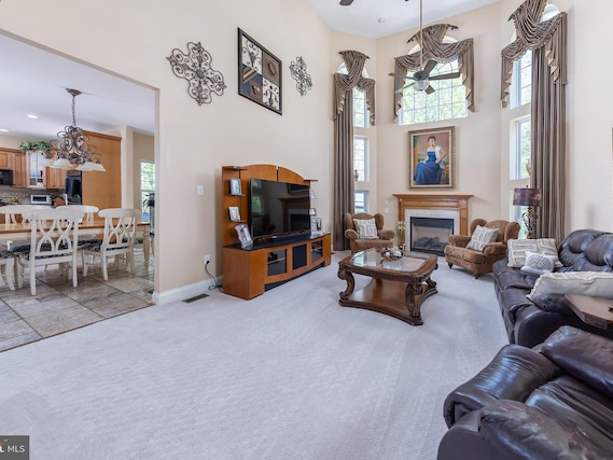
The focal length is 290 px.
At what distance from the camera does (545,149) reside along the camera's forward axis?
14.9 feet

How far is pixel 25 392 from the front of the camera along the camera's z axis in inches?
65.8

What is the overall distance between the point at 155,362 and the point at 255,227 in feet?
6.98

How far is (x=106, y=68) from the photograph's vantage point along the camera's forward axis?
103 inches

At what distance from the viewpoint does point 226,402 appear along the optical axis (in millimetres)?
1646

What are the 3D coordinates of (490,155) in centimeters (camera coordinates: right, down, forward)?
(361, -146, 588)

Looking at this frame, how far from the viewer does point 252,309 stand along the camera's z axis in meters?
3.11

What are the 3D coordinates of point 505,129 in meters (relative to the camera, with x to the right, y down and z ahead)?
(3.71, -1.87, 5.60)

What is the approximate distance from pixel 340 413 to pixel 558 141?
16.4 feet

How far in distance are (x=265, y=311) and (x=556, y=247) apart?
3620mm

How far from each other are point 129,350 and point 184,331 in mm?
445

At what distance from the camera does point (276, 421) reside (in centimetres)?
151

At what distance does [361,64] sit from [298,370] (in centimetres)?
667

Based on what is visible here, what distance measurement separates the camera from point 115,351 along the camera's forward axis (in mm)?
2172

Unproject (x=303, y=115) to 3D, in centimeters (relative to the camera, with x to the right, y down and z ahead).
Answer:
(-7, -223, 577)

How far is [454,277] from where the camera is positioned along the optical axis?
448 centimetres

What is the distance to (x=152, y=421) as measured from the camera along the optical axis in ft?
4.87

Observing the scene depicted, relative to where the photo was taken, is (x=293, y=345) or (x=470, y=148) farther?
(x=470, y=148)

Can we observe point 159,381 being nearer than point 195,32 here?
Yes

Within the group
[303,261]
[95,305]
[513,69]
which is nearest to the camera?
[95,305]

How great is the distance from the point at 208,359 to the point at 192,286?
1.59 meters

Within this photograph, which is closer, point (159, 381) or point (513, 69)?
point (159, 381)

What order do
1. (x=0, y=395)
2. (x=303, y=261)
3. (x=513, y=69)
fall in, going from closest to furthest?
(x=0, y=395), (x=303, y=261), (x=513, y=69)
